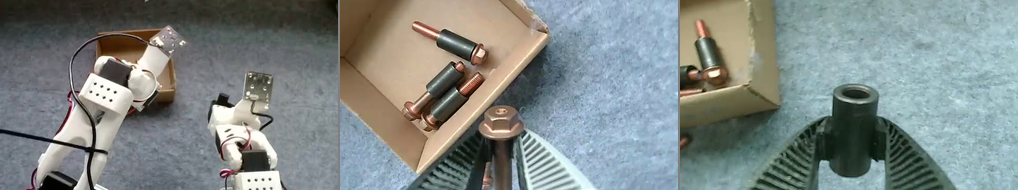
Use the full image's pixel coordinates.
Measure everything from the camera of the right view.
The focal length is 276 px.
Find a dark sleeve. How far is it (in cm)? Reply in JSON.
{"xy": [853, 108], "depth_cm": 10.7}
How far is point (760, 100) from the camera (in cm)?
20.3
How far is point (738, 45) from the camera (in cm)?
25.8
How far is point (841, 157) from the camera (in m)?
0.115
